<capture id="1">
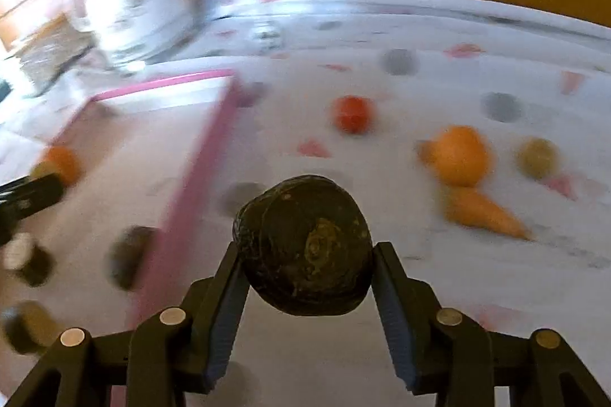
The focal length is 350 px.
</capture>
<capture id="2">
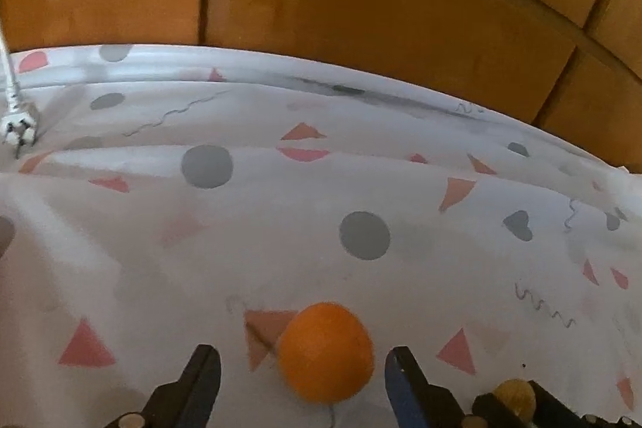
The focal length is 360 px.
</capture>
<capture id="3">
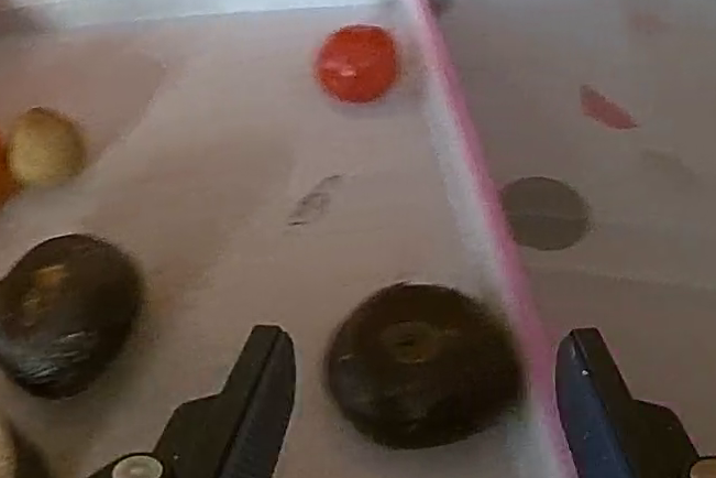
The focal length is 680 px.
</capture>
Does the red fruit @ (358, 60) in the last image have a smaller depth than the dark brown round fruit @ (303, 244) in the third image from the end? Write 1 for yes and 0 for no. 0
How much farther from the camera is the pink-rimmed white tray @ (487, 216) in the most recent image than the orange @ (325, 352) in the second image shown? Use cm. 4.7
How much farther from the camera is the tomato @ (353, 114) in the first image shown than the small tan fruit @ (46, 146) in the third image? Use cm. 6.2
